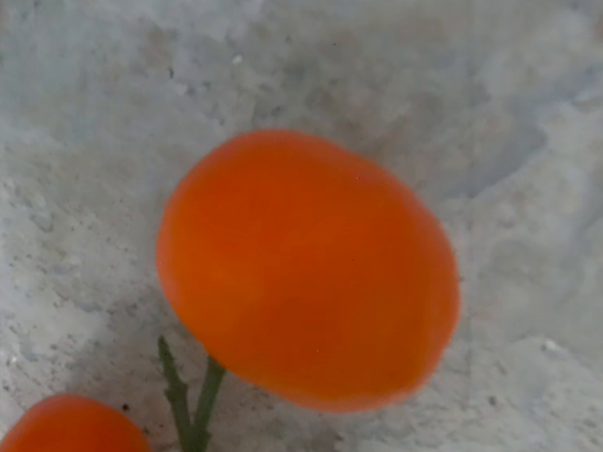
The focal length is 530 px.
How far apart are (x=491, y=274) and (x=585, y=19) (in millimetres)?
40

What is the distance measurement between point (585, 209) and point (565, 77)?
2.1 centimetres

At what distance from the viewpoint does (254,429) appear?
106 mm

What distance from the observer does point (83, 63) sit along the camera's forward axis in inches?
4.04

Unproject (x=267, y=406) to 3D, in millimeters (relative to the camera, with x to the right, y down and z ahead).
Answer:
(-7, 34, 105)

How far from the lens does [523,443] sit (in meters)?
0.107

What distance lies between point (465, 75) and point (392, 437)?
0.062 meters

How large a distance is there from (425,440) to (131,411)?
59 millimetres

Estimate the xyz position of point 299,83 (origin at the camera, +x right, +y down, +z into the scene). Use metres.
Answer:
(-0.002, -0.023, 0.104)

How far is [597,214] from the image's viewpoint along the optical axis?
0.347 feet

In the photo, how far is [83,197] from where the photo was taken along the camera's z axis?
0.339 ft

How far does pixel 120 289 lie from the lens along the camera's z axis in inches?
4.10

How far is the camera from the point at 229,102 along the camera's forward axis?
10.4 centimetres

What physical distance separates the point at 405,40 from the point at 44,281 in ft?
0.262

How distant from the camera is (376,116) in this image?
104mm

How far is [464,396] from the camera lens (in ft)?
0.349

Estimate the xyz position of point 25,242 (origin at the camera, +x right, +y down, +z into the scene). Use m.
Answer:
(-0.057, 0.003, 0.103)

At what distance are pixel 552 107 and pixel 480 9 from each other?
19 mm
